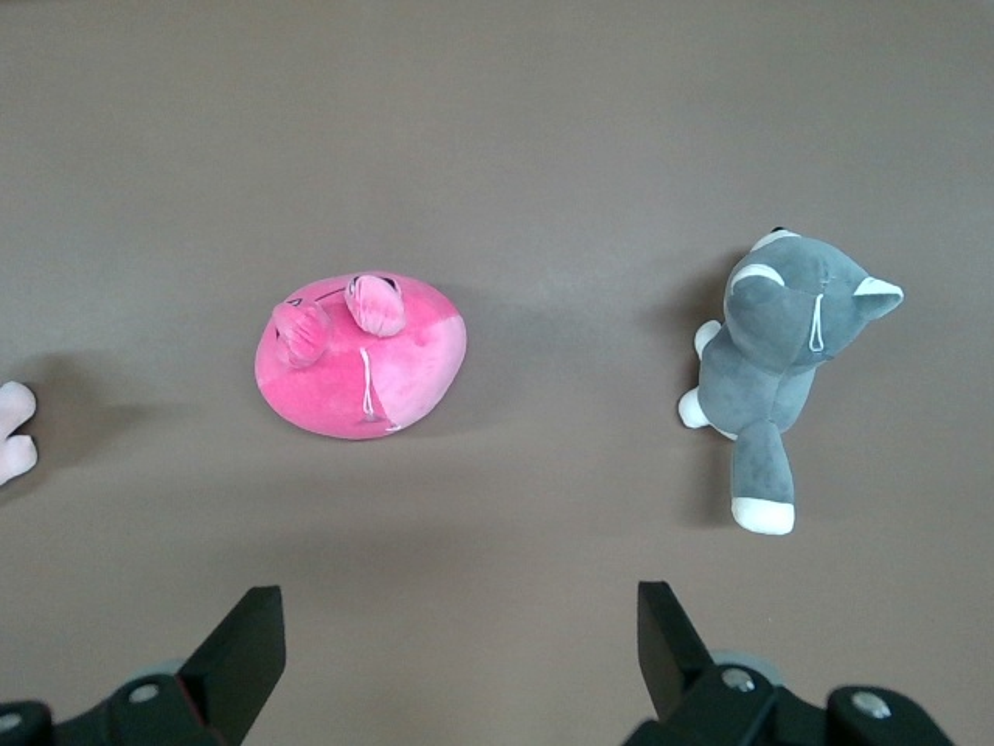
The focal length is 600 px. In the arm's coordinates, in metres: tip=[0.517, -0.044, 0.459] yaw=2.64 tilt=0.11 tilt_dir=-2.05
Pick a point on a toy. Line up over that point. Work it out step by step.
Toy: pixel (361, 353)
Spot straight below the gripper: (488, 430)
Gap right in the picture ≈ -0.096 m
Gap up in the picture ≈ 0.076 m
Picture right, in the arm's axes = (cos(yaw), sin(yaw)) = (cos(2.64), sin(2.64)) = (-0.877, 0.481)
Picture up, in the arm's axes = (-sin(yaw), cos(yaw)) = (-0.481, -0.877)
Move = gap right * picture right + gap up * picture up = -0.096 * (-0.877, 0.481) + 0.076 * (-0.481, -0.877) = (0.048, -0.113) m
Goal = tip + move = (0.517, -0.044) + (0.048, -0.113) = (0.565, -0.157) m
Length of the move = sqrt(0.048^2 + (-0.113)^2) = 0.123 m
Lined up before moving (within 0.02 m)? 0.123 >= 0.02, so no
